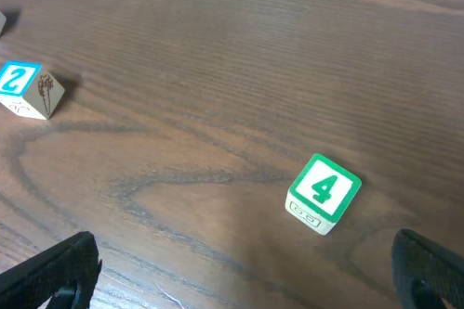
From the fingertips, how far forward (along the gripper axis) is the cube at 26,89 in inches?
Answer:
5.1 in
From the fingertips, how far forward (along the gripper axis) is the block at 324,187 in inches?
Answer:
2.5 in
Shift needed to aim at the cube at 26,89, excluding any forward motion in inches?
Answer:
left by 5.8 in, up by 0.8 in
Determine if the block at 324,187 is positioned left of the end effector. Yes or no?
Answer:
no
